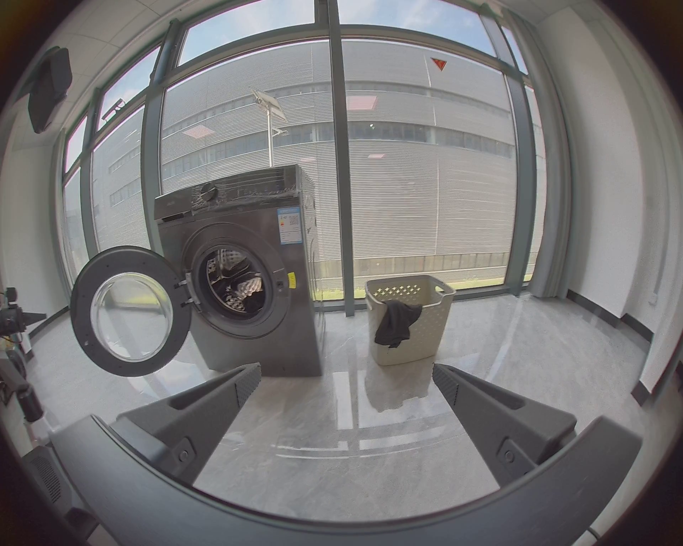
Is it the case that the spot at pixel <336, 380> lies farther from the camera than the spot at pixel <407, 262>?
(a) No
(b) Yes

(a) No

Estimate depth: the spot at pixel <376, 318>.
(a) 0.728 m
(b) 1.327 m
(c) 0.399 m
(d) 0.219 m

(a) 0.728 m

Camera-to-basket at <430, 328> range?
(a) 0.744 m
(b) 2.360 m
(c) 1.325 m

(a) 0.744 m

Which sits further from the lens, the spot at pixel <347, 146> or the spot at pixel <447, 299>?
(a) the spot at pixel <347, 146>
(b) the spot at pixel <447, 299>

(a) the spot at pixel <347, 146>

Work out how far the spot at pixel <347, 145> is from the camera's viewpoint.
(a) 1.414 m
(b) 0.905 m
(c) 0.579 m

(b) 0.905 m

